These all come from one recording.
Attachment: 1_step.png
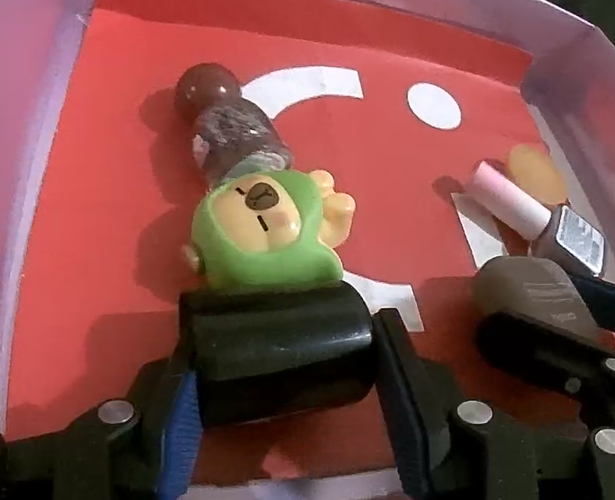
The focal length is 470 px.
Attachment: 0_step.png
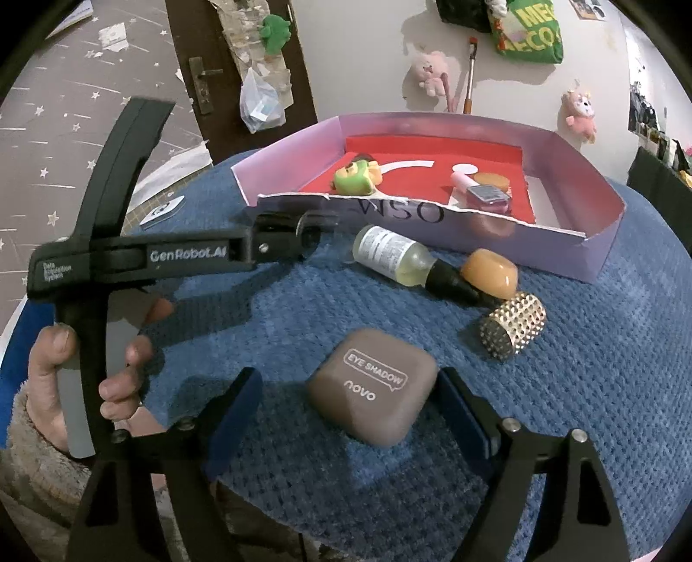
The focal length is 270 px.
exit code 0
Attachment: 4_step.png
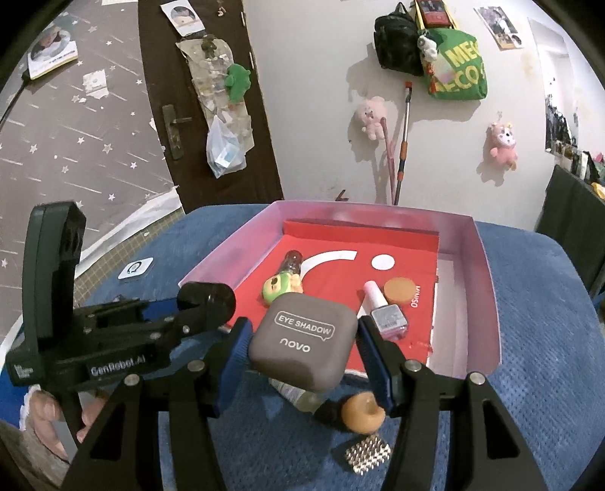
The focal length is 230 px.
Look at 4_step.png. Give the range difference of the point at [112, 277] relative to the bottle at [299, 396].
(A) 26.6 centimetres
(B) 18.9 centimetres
A

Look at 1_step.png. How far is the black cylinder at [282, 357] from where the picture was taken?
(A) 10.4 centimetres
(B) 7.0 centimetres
A

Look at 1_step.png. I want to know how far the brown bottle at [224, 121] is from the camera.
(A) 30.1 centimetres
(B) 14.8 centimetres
B

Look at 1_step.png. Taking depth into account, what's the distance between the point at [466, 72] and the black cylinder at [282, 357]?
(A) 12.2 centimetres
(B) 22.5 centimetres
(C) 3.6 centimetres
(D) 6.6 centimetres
B

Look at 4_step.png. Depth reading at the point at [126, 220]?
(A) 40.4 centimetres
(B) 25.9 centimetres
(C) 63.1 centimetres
C

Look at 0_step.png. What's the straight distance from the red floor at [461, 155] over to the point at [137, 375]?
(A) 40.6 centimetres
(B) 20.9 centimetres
A

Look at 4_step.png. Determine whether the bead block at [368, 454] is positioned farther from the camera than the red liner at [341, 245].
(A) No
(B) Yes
A

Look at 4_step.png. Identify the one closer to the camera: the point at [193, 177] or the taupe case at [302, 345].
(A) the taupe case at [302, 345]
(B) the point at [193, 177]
A

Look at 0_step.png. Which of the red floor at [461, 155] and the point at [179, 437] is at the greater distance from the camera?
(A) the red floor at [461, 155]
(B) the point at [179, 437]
A

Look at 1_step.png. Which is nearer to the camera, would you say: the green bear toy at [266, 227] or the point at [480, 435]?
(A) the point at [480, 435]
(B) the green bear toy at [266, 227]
A

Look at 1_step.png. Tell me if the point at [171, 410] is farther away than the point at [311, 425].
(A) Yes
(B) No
B

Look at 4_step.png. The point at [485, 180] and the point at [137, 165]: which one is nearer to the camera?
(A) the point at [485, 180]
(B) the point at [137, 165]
B

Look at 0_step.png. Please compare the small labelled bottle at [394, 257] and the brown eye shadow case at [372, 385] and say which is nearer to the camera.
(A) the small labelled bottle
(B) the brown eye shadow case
B

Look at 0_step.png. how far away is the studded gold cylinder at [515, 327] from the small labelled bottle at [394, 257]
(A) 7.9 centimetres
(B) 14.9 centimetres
A

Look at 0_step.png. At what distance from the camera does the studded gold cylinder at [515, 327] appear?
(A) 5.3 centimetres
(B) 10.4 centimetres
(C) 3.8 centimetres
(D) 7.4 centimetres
B

